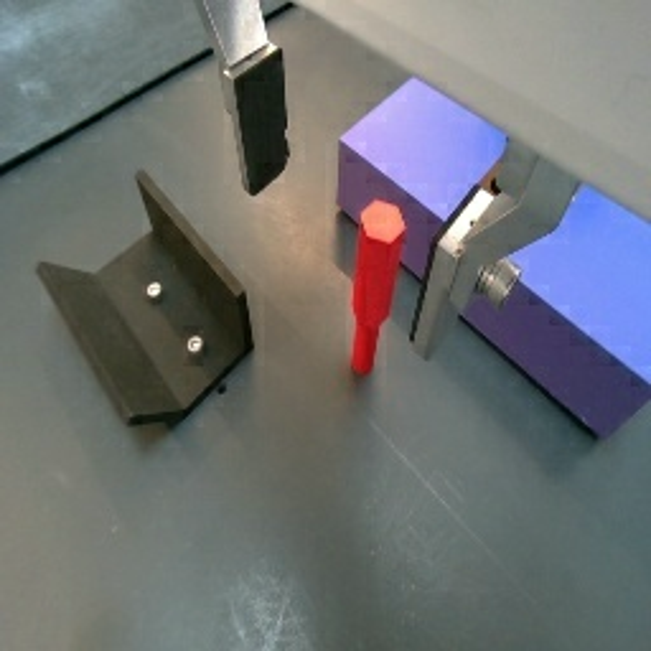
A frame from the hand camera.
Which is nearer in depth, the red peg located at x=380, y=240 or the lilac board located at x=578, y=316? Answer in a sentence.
In this photo, of the red peg located at x=380, y=240 and the lilac board located at x=578, y=316, the one closer to the camera is the red peg.
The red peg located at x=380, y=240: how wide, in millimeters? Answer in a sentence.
The span of the red peg located at x=380, y=240 from edge to edge is 20 mm.
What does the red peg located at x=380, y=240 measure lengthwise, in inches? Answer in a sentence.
Physically, the red peg located at x=380, y=240 is about 3.8 in in length.
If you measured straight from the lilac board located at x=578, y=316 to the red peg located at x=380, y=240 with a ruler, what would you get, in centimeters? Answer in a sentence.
The actual distance between the lilac board located at x=578, y=316 and the red peg located at x=380, y=240 is close to 12.8 cm.
